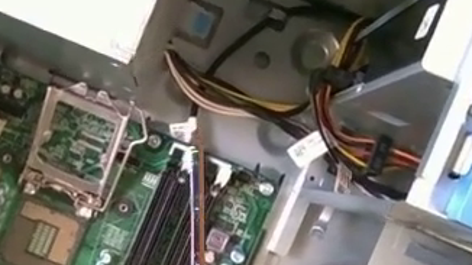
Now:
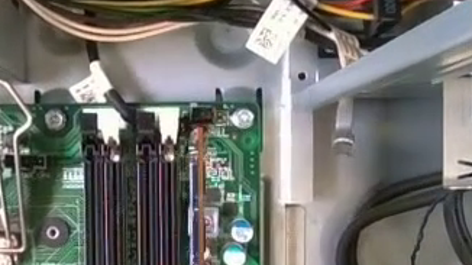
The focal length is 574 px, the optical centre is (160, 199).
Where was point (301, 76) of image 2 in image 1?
[312, 178]
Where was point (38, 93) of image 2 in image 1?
[149, 119]
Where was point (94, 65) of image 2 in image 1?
[192, 119]
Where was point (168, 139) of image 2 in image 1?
[218, 184]
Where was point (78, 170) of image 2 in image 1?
[155, 176]
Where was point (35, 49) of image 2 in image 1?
[159, 91]
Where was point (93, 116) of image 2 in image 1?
[181, 152]
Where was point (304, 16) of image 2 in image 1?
[326, 149]
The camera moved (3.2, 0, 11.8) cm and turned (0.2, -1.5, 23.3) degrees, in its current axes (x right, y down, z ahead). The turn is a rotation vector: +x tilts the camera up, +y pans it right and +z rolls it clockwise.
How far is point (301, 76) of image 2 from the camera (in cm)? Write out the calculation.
Match in image 1: (312, 178)
Lens distortion: small
With the camera's turn undone = (312, 178) rotated by (-0.2, 1.5, -23.3) degrees = (307, 118)
Shift in y = 118 − 76 = 42 px
Pixels from centre = 118 − 199 = -81 px
Depth = (focal length × move down − pixels from centre × move ahead) / shift = (574 × 0 − (-81) × 11.8) / 42 = (0 − (-955.8)) / 42 = 955.8 / 42 = 22.8 cm
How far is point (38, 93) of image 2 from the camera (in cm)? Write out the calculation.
Match in image 1: (149, 119)
Lens distortion: small
With the camera's turn undone = (149, 119) rotated by (-0.2, 1.5, -23.3) degrees = (133, 129)
Shift in x = 133 − 38 = 95 px
Pixels from centre = 133 − 160 = -27 px
Depth = (focal length × move right − pixels from centre × move ahead) / shift = (574 × 3.2 − (-27) × 11.8) / 95 = (1836.8 − (-318.6)) / 95 = 2155.4 / 95 = 22.7 cm
